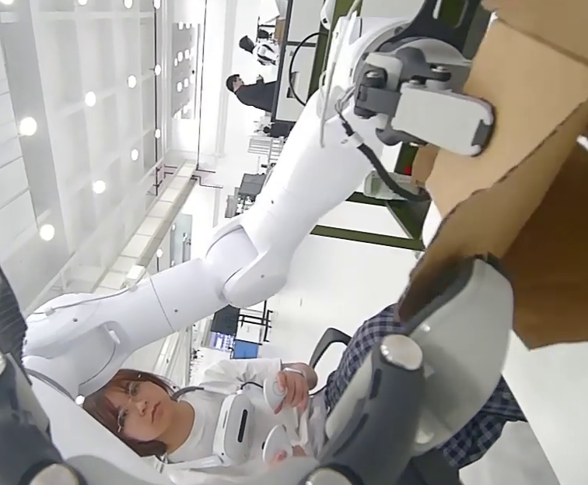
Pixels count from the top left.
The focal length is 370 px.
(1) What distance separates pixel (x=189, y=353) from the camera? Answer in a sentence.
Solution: Relative to the camera, pixel (x=189, y=353) sits at a depth of 5.284 m.
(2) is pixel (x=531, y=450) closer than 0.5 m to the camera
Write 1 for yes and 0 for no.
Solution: 0
